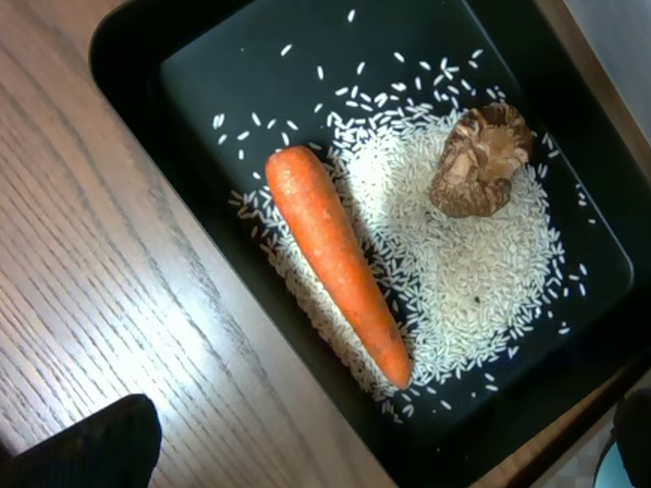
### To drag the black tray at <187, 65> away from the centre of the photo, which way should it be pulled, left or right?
Left

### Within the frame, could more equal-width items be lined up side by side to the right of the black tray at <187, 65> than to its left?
Yes

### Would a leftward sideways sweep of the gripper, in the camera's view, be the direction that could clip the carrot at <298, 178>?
Yes

